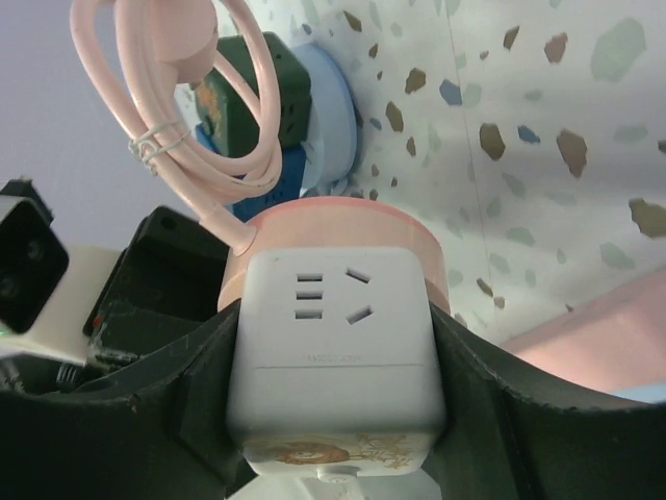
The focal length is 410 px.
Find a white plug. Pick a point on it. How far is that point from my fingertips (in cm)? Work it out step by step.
Where the fingertips would meet: pixel (337, 305), depth ≈ 14.9 cm
White plug: pixel (336, 398), depth ≈ 10.2 cm
Forward = object depth - fingertip depth = 10.2 - 14.9 = -4.7 cm
Right of the fingertips ≈ 0.0 cm
Down from the fingertips ≈ 1.7 cm
Total distance = √(forward² + right² + down²) = √((-4.7)² + 0.0² + 1.7²) = 5.0 cm
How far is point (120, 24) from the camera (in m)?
0.130
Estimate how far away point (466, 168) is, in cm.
22.5
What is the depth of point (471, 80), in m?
0.195
